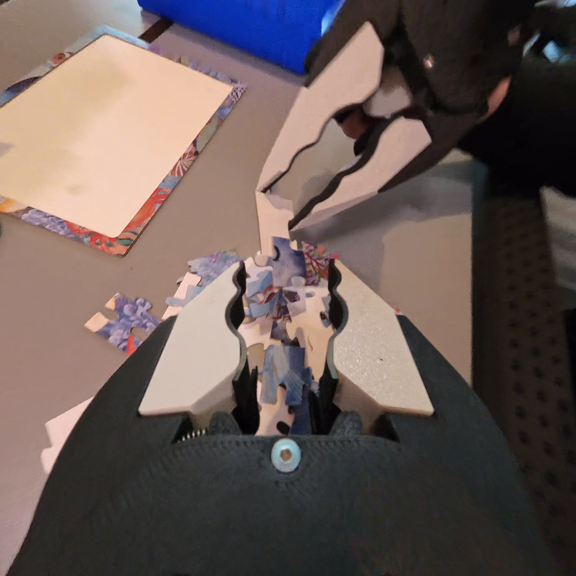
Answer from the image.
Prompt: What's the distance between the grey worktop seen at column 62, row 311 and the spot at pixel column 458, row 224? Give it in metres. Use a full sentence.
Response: The straight-line distance between the grey worktop seen at column 62, row 311 and the spot at pixel column 458, row 224 is 0.437 m.

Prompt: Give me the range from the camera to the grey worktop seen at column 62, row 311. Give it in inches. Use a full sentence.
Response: The grey worktop seen at column 62, row 311 lies at roughly 7.7 in from the camera.

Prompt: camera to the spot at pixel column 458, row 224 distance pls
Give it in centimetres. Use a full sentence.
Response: The spot at pixel column 458, row 224 appears at a camera distance of 31.7 cm.

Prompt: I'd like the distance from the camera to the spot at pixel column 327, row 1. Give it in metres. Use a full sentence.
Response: From the viewpoint of this photo, the spot at pixel column 327, row 1 is 0.425 m away.

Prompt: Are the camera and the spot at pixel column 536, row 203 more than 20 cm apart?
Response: Yes.

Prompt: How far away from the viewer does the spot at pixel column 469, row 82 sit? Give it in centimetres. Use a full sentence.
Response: In this image, the depth of the spot at pixel column 469, row 82 is roughly 13.0 cm.

